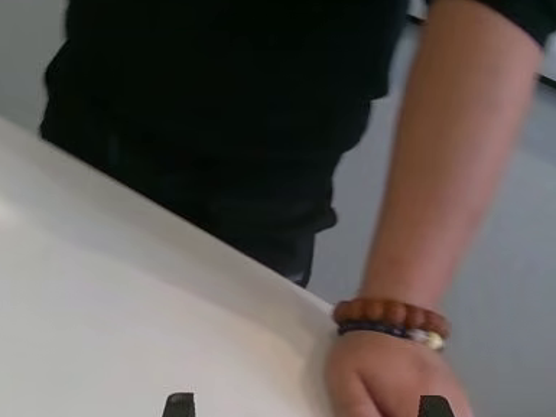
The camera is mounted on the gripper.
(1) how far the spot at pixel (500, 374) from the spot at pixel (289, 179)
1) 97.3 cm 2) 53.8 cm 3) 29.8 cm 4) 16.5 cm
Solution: 1
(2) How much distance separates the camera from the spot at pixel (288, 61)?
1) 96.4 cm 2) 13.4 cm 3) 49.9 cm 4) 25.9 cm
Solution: 3
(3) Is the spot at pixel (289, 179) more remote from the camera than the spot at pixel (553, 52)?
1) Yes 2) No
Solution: 2
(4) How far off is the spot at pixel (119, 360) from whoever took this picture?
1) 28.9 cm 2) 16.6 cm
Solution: 1
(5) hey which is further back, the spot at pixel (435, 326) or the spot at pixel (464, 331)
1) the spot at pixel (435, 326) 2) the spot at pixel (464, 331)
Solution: 2
